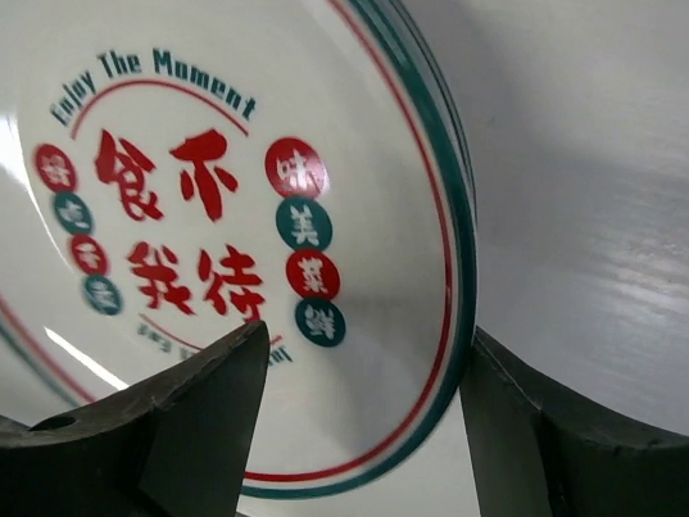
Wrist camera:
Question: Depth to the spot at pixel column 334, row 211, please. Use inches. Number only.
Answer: 5.6

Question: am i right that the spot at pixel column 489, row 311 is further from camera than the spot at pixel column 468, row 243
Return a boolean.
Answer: True

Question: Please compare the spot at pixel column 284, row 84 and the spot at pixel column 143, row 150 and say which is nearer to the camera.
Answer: spot at pixel column 284, row 84

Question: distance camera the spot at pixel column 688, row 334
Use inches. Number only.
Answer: 6.0

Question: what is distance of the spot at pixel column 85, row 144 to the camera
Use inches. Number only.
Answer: 6.7

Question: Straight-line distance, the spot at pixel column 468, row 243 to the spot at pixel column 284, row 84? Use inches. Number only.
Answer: 2.5

